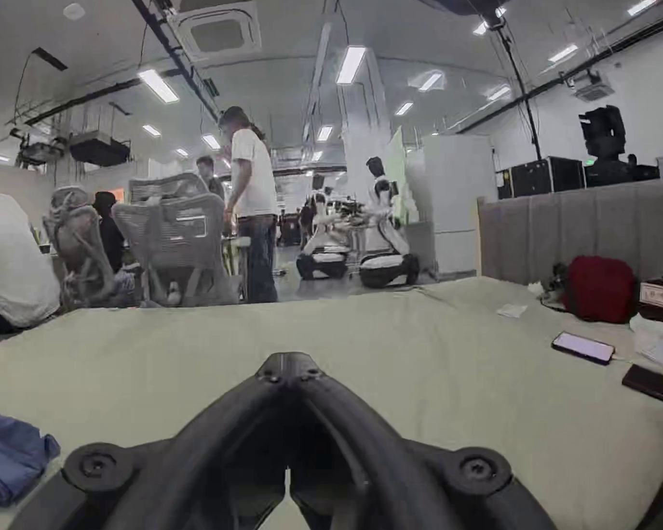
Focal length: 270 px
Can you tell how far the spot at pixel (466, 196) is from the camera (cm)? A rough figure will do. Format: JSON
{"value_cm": 309}
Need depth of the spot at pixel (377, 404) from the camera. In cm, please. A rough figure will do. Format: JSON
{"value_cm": 43}
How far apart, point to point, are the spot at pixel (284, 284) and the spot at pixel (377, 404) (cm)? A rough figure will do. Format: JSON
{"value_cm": 335}
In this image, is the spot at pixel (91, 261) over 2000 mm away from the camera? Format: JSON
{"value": false}
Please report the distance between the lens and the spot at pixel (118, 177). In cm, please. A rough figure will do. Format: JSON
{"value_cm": 513}
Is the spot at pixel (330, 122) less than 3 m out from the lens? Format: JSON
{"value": false}
